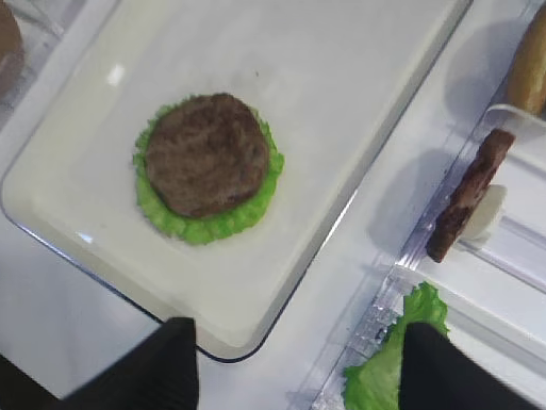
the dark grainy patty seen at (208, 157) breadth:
0.087 m.
